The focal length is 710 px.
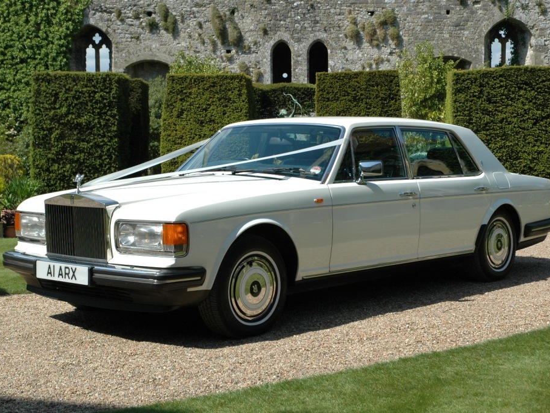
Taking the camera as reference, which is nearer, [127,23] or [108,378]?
[108,378]

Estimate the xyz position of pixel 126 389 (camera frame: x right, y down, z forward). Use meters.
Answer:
(-0.86, 1.05, 4.11)

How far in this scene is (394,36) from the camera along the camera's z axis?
94.8 ft

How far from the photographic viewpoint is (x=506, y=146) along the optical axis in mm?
17201

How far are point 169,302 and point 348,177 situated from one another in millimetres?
1912

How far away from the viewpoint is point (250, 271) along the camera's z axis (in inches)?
201

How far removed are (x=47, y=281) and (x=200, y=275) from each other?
130 cm

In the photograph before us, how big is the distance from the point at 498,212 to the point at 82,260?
4.19m

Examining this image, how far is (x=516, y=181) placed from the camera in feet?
24.2

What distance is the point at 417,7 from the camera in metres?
29.1

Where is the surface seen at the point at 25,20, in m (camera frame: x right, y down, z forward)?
(-9.71, -7.22, 27.65)

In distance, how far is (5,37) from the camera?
27.7m

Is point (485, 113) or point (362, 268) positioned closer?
point (362, 268)

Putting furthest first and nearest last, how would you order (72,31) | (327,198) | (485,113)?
(72,31) > (485,113) > (327,198)

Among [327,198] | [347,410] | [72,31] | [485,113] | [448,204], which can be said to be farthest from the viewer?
[72,31]

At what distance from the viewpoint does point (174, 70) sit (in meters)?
27.5

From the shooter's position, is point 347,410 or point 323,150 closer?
point 347,410

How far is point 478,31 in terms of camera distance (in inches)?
1147

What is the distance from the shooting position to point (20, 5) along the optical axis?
90.5 ft

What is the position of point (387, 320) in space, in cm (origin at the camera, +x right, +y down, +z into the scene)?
(89, 91, 562)

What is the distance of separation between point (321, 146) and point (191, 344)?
76.6 inches

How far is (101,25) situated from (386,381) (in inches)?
1064

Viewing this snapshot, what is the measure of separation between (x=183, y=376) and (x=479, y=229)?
149 inches
